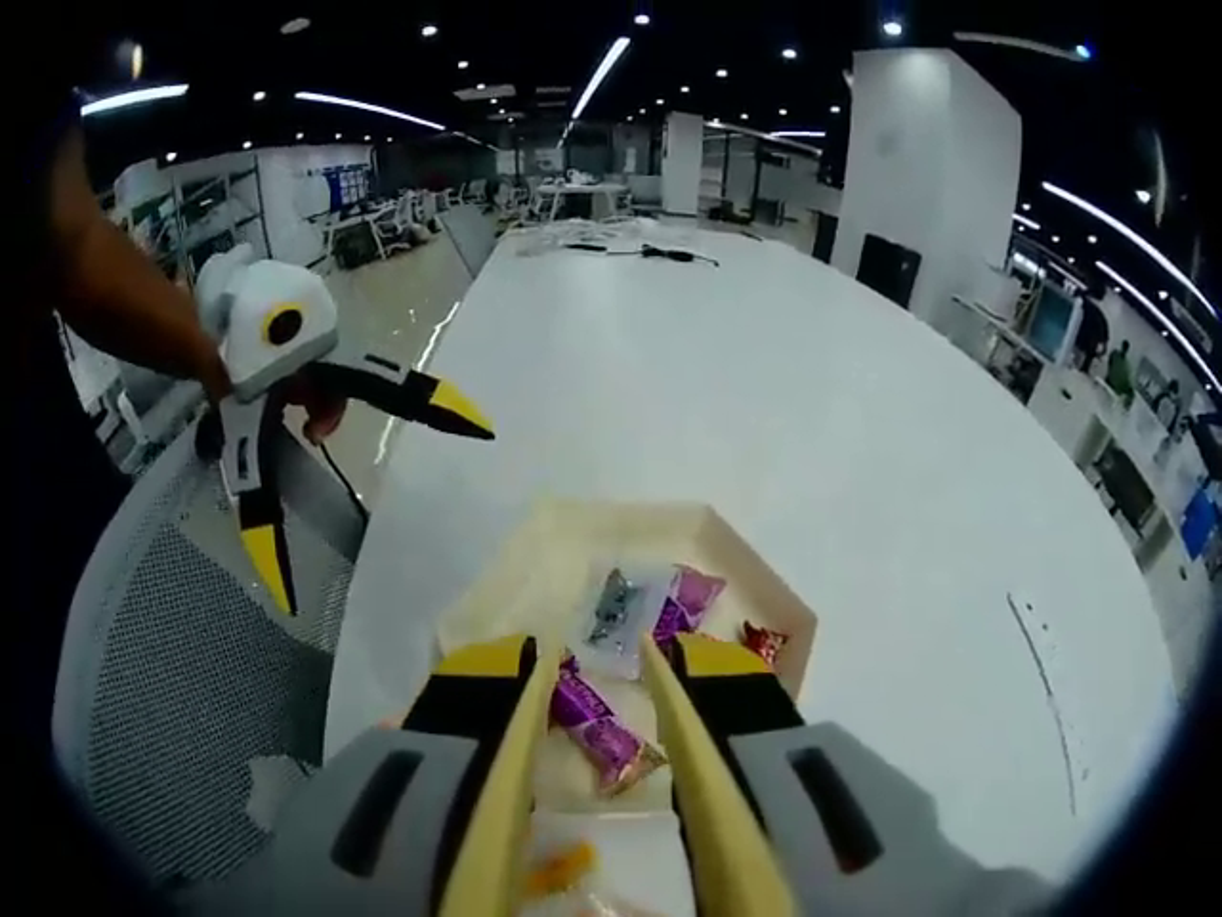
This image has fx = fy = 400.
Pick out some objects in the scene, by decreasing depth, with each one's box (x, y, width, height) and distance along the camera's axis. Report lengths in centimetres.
- white pillar: [661, 113, 42, 103], 440.6 cm
- beige hexagonal tray: [437, 499, 378, 313], 25.7 cm
- purple candy: [672, 564, 54, 65], 23.5 cm
- clear plastic packet: [569, 565, 109, 115], 23.1 cm
- purple candy: [653, 598, 42, 52], 21.8 cm
- red candy: [741, 623, 49, 44], 20.9 cm
- purple candy: [550, 657, 114, 138], 16.2 cm

